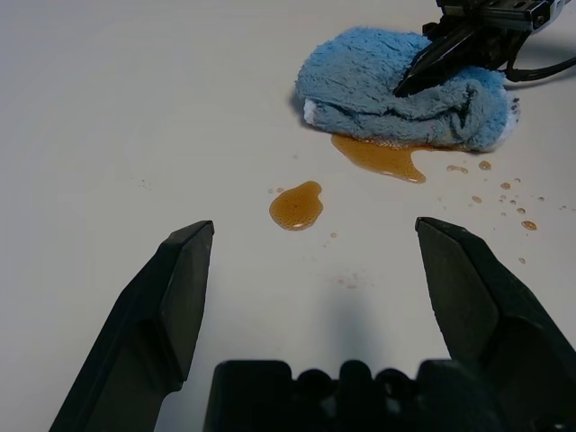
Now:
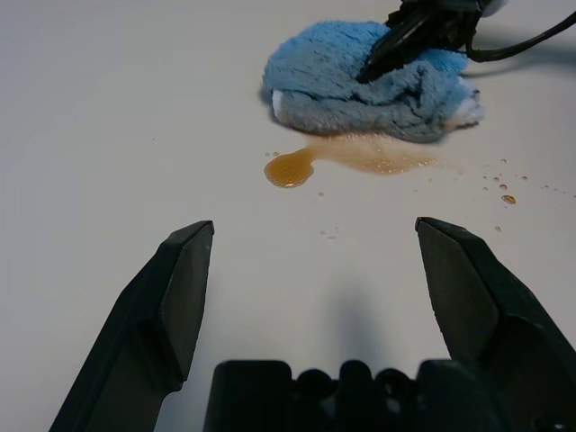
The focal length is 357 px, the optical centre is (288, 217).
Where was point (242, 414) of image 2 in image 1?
on the gripper
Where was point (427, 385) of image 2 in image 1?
on the gripper
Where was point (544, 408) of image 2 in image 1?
on the gripper
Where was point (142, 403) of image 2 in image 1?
on the gripper
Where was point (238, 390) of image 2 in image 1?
on the gripper
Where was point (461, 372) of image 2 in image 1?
on the gripper
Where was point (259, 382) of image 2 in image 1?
on the gripper
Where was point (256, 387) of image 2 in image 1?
on the gripper
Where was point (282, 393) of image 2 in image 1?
on the gripper
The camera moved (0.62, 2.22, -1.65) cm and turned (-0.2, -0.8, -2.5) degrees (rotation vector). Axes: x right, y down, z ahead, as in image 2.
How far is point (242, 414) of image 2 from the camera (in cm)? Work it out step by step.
In image 1: it moves with the camera, so can't triangulate
Depth by eye ≈ 5.7 cm
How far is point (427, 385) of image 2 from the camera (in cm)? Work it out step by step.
In image 1: it moves with the camera, so can't triangulate
Depth by eye ≈ 6.0 cm
